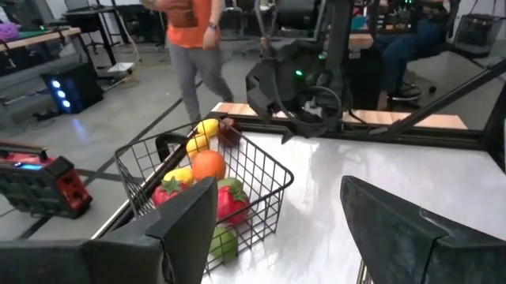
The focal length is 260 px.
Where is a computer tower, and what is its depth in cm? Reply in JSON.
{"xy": [76, 91], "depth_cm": 301.7}
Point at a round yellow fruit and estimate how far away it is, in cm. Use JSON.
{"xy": [182, 174], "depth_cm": 52.9}
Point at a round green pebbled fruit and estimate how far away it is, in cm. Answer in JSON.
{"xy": [224, 243], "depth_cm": 38.7}
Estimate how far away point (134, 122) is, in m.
2.792
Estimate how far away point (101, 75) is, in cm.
395.3
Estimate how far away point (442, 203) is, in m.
0.481
